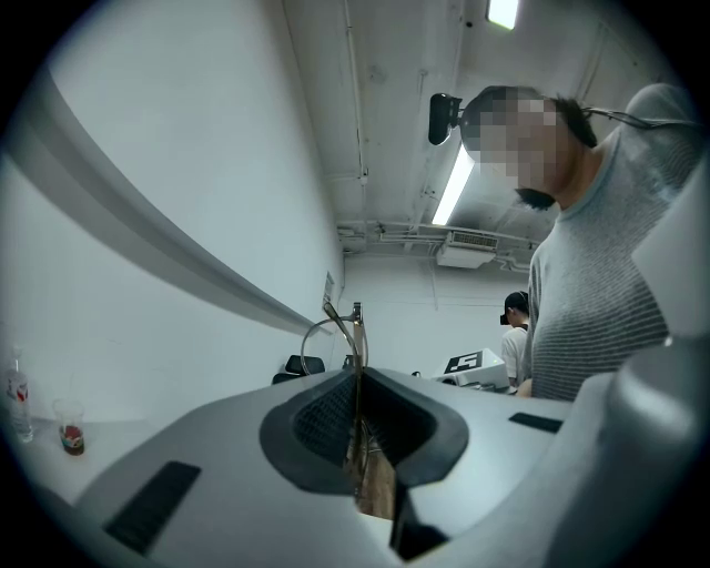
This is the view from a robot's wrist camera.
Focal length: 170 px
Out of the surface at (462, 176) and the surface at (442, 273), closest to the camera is the surface at (462, 176).
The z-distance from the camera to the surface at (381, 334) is 2.84 m.
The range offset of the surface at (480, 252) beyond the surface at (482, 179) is 0.65 m.
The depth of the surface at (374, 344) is 2.78 m.
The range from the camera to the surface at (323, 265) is 2.14 m.
